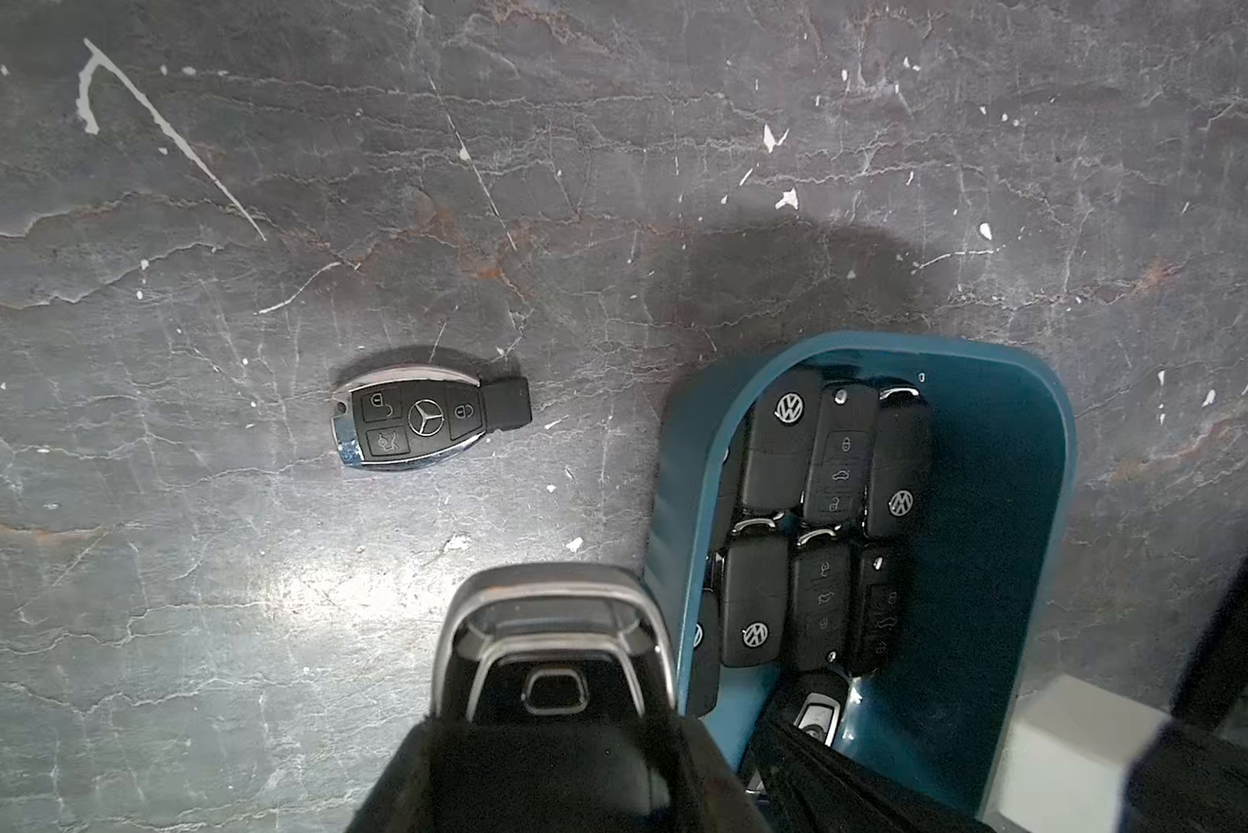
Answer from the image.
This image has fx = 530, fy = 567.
Question: how long the black car key at pixel (412, 412) is? (in centimeters) Answer in JSON.
Answer: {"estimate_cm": 7.2}

